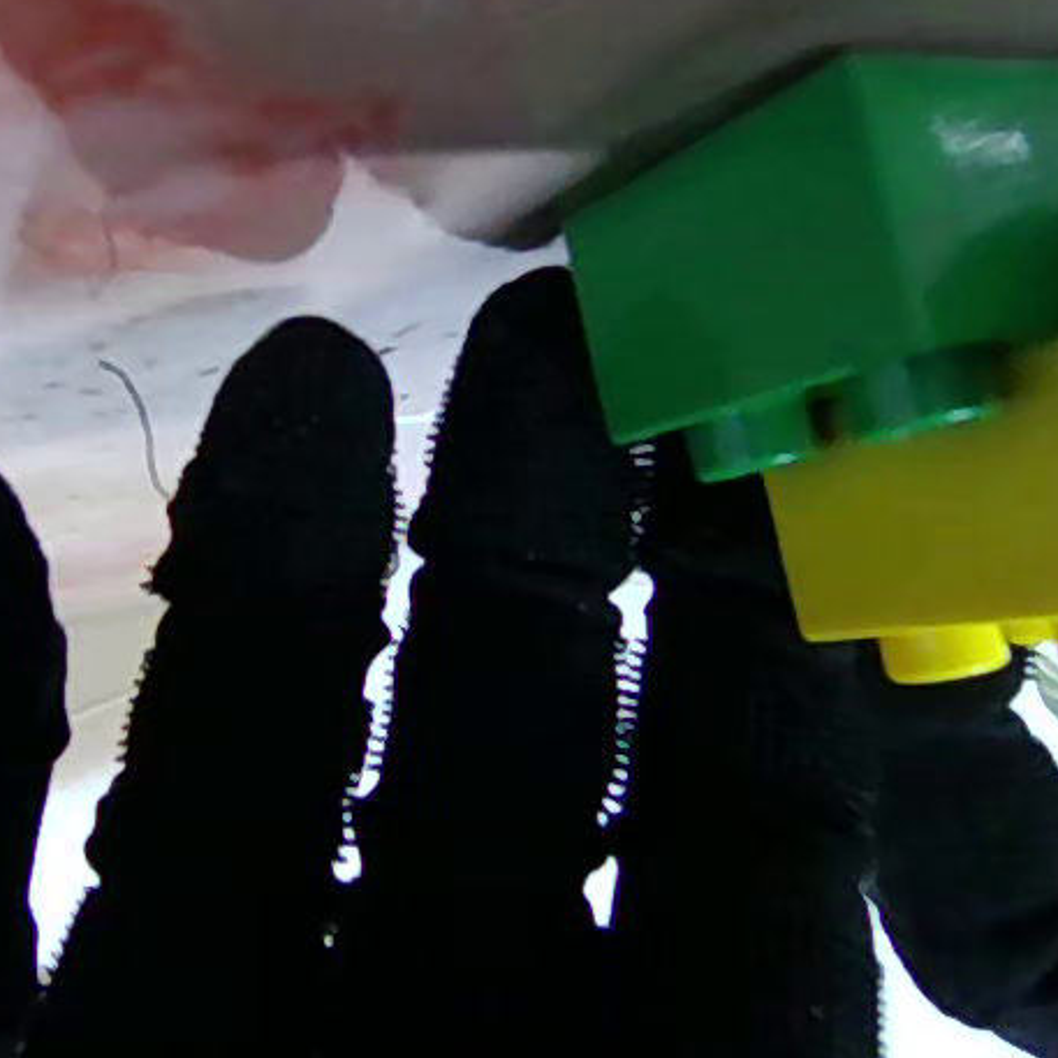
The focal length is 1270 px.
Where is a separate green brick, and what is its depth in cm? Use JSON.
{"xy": [890, 221], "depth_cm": 7.4}
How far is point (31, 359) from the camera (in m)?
0.11
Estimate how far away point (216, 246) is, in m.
0.09
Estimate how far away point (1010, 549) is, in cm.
8.3
